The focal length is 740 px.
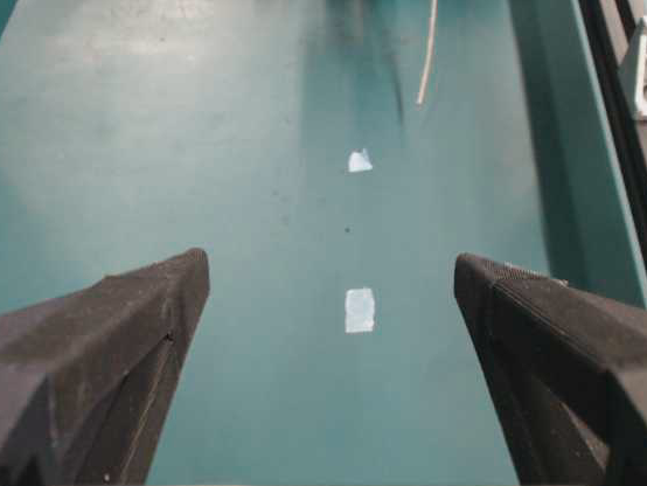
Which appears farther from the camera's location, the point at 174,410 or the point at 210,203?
the point at 210,203

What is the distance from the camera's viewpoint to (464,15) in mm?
361

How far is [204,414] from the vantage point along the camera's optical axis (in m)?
0.234

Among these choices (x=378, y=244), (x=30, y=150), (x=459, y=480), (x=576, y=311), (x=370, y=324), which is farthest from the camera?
(x=30, y=150)

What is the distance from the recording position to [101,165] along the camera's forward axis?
0.293 m

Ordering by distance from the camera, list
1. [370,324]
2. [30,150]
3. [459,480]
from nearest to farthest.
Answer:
[459,480], [370,324], [30,150]

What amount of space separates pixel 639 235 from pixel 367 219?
0.313 feet

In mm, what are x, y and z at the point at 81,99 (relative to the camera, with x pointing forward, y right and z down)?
(315, -103, -61)

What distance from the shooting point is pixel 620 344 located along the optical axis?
10.0 cm

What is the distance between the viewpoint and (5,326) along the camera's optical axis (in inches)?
4.54

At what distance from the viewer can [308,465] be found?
0.225 meters

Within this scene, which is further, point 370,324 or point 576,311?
point 370,324

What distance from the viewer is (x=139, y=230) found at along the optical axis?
0.902ft

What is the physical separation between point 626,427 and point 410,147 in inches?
8.94

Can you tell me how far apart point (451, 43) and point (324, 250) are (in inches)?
5.34

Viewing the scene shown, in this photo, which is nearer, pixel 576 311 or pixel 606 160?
pixel 576 311

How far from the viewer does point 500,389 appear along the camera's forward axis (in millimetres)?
137

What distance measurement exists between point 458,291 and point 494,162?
0.155 m

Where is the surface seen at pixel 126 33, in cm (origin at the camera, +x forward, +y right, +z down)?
(34.2, -9.1, -9.7)

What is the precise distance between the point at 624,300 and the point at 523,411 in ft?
0.499

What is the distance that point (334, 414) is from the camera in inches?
9.27

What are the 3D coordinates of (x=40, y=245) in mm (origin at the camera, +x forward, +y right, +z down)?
(269, -103, 1)

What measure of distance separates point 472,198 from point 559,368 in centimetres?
19.2
